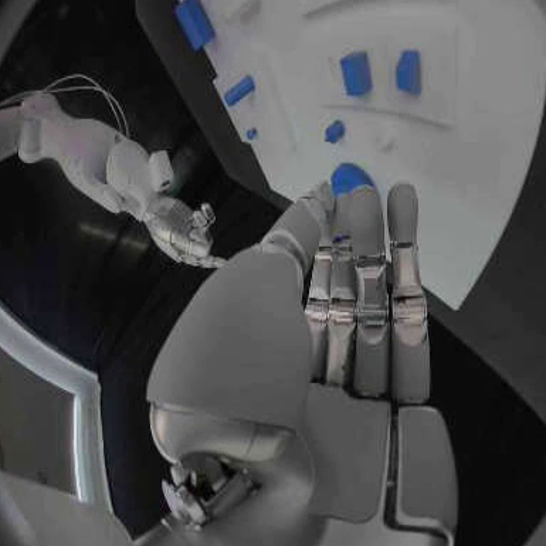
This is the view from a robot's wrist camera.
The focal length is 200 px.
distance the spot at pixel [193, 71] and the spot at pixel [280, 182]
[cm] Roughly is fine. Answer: 29 centimetres
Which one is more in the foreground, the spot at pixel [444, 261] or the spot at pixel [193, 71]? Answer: the spot at pixel [444, 261]
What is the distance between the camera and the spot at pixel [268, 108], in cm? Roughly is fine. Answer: 20 centimetres
